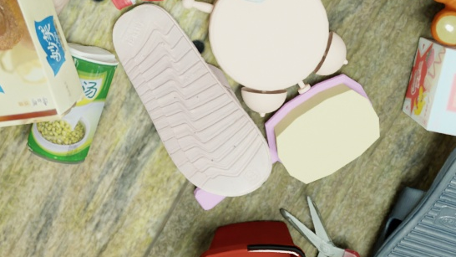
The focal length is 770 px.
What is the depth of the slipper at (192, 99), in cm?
84.8
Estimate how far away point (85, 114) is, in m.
0.80
